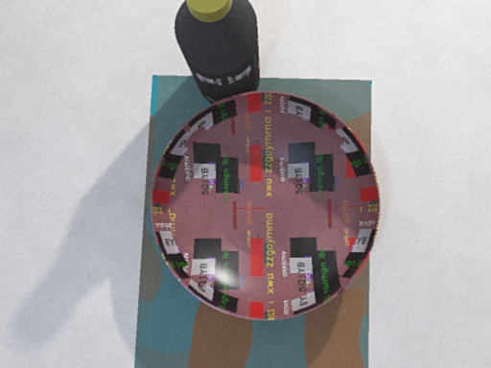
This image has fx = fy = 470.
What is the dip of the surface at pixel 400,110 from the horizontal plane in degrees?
0°
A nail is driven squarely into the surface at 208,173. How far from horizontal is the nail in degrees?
68°
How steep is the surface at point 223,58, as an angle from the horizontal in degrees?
62°
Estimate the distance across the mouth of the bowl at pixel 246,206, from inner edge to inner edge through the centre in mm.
193 mm
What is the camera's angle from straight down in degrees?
7°
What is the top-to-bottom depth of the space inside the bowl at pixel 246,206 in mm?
49 mm
